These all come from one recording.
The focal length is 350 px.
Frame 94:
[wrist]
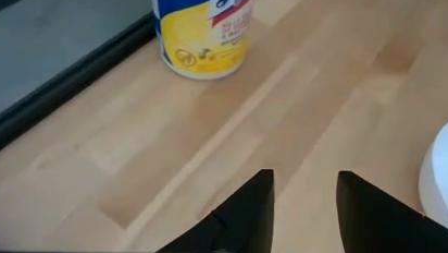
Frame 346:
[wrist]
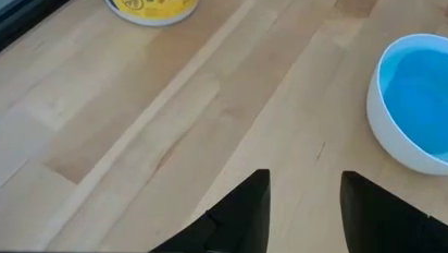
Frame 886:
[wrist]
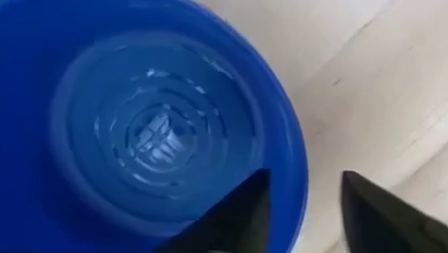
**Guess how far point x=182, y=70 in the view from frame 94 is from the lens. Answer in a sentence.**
Looking through the camera, point x=182, y=70 in the view from frame 94 is about 410 mm away.

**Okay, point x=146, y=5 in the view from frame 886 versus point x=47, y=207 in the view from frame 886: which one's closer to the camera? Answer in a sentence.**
Depth-wise, of point x=146, y=5 in the view from frame 886 and point x=47, y=207 in the view from frame 886, the nearer is point x=146, y=5 in the view from frame 886.

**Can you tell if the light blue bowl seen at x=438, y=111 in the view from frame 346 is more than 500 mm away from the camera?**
No.

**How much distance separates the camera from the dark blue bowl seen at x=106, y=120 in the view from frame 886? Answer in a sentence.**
The dark blue bowl seen at x=106, y=120 in the view from frame 886 is at a depth of 149 mm.

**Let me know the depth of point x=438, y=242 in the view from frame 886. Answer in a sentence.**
From where the picture was taken, point x=438, y=242 in the view from frame 886 is about 58 mm away.

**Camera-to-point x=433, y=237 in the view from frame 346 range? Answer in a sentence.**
The distance between the lens and point x=433, y=237 in the view from frame 346 is 61 mm.

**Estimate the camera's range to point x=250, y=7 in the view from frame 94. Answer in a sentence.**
Looking through the camera, point x=250, y=7 in the view from frame 94 is about 364 mm away.

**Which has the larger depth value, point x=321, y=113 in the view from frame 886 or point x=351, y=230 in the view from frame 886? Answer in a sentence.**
Between point x=351, y=230 in the view from frame 886 and point x=321, y=113 in the view from frame 886, the one that lies farther from the camera is point x=321, y=113 in the view from frame 886.

